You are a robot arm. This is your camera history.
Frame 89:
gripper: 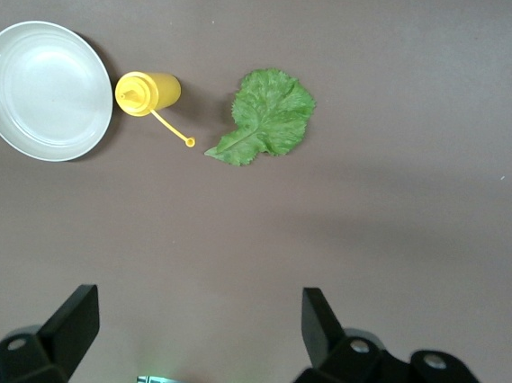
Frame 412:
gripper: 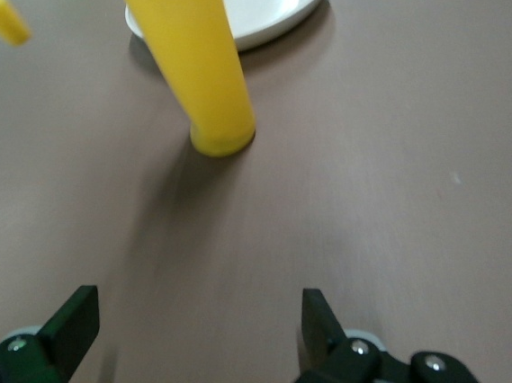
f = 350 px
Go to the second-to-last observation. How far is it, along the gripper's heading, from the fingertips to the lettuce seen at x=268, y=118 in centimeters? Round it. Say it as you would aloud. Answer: thirty-five centimetres
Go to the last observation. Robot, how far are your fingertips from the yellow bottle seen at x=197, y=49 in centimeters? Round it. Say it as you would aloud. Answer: eleven centimetres
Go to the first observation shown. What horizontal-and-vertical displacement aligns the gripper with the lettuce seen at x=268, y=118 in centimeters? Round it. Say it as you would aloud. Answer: right: seven centimetres, then up: nine centimetres
